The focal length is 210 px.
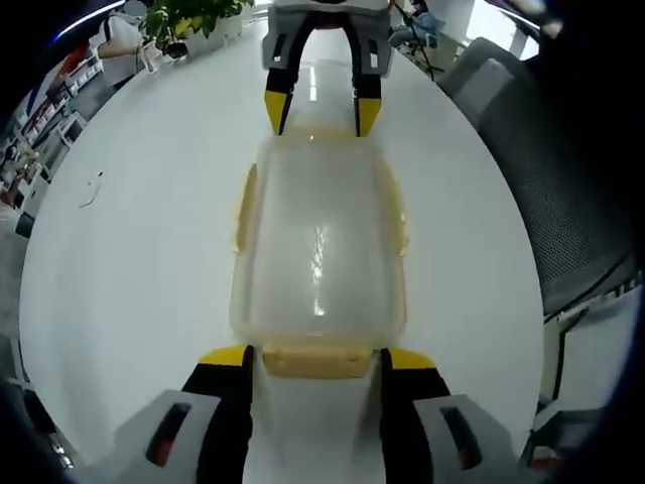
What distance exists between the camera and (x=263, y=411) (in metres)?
0.106

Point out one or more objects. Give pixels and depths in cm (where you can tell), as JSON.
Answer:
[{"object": "yellow end latch", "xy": [314, 361], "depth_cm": 10.9}, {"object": "grey mesh chair", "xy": [564, 202]}, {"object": "clear plastic container", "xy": [317, 242]}, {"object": "white table", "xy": [141, 262], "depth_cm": 14.0}]

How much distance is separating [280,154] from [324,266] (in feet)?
0.360

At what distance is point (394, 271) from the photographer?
0.460ft

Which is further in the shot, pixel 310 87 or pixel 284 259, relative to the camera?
pixel 310 87

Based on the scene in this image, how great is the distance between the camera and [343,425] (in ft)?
0.339

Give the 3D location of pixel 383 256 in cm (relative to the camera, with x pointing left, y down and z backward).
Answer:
(-4.4, 0.5, -14.4)

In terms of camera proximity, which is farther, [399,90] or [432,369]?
[399,90]

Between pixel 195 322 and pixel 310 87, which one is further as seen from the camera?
pixel 310 87

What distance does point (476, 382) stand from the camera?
108mm

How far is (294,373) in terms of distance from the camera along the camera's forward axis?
0.110 m

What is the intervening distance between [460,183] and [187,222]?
0.255 meters

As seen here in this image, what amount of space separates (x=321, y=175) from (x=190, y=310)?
145 millimetres

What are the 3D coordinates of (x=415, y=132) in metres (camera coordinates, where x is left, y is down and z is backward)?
(-0.109, -0.132, -0.197)

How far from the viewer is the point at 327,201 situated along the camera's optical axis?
0.159 metres

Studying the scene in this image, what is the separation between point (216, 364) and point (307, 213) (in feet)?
0.381

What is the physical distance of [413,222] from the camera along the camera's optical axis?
154 mm

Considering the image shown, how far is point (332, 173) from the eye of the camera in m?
0.169
